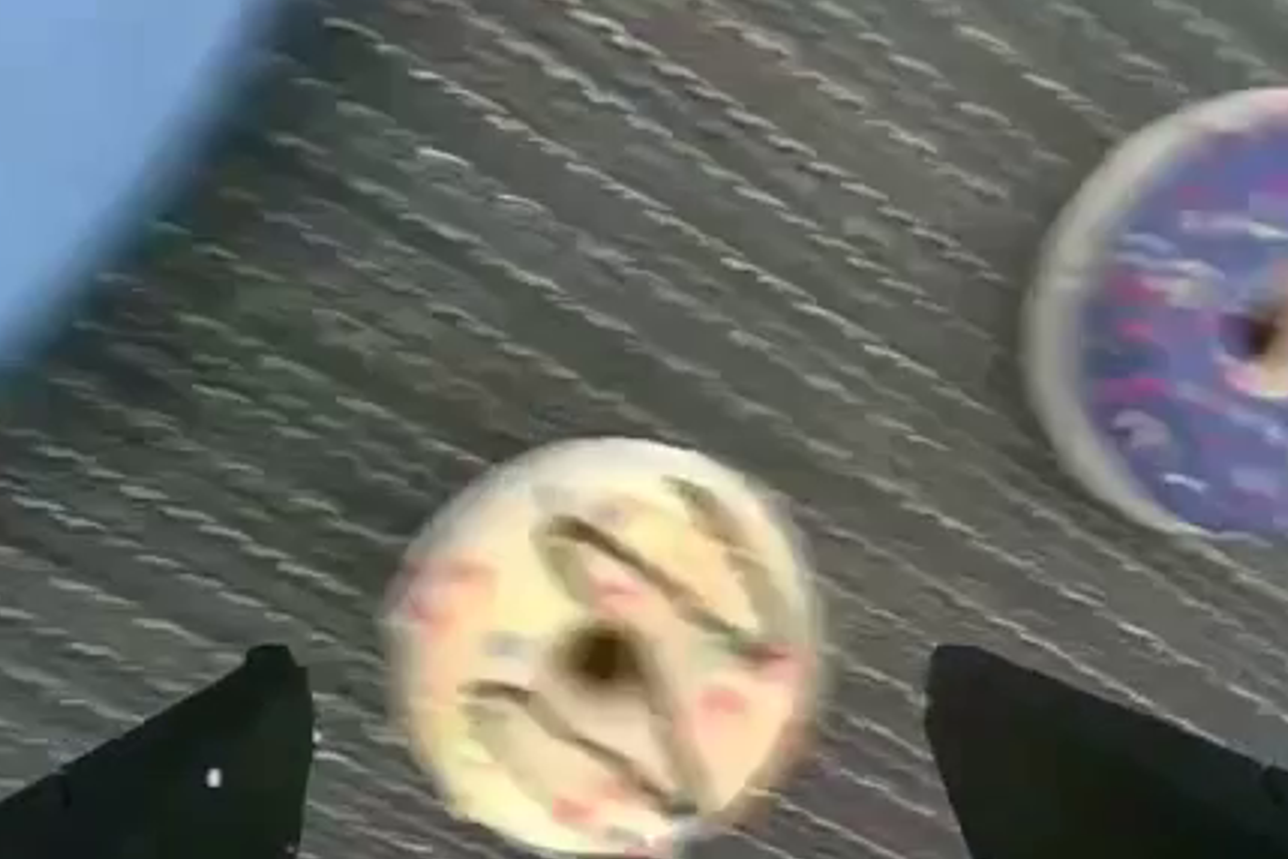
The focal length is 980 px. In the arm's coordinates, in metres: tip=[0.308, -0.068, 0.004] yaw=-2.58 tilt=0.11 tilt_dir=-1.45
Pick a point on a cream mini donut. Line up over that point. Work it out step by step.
Cream mini donut: at (601, 644)
Going straight down, the gripper lands at: (631, 691)
Gap right in the image ≈ -0.003 m
Gap up in the image ≈ 0.006 m
Image right, in the arm's axes = (cos(yaw), sin(yaw)) = (cos(-2.58), sin(-2.58)) = (-0.846, -0.533)
Image up, in the arm's axes = (-sin(yaw), cos(yaw)) = (0.533, -0.846)
Move = gap right × image right + gap up × image up = -0.003 × (-0.846, -0.533) + 0.006 × (0.533, -0.846) = (0.006, -0.003) m
Target = tip + move = (0.308, -0.068) + (0.006, -0.003) = (0.314, -0.071) m
Distance to move = √(0.006² + (-0.003)²) = 0.007 m
Lined up before the move (within 0.02 m)? 0.007 < 0.02, so yes
